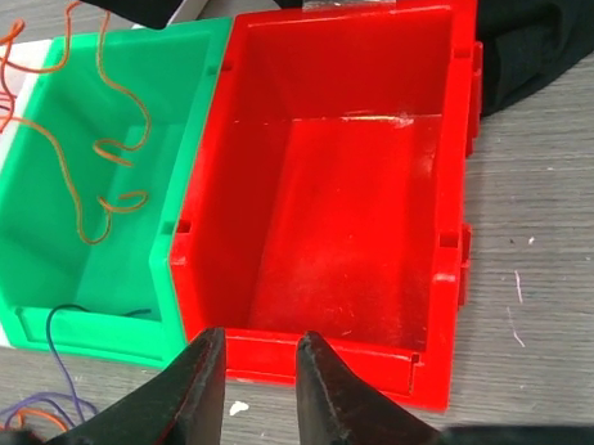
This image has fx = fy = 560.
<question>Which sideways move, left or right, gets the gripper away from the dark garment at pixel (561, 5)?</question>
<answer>Left</answer>
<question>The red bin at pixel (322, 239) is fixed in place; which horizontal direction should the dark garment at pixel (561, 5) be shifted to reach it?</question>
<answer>Left</answer>
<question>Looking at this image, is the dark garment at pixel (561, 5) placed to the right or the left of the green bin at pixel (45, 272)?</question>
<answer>Right</answer>
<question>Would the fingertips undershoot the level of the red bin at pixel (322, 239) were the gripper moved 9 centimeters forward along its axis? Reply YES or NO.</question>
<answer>YES</answer>
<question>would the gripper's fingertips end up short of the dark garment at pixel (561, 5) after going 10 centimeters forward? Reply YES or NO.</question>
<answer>YES</answer>
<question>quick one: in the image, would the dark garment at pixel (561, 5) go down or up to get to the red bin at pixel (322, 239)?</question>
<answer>Down</answer>
